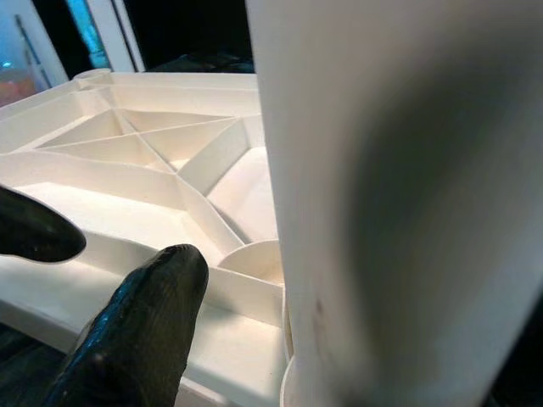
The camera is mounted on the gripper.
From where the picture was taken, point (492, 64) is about 7.1 centimetres away.
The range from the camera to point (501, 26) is 7.0 centimetres.
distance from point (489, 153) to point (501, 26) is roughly 2.6 centimetres
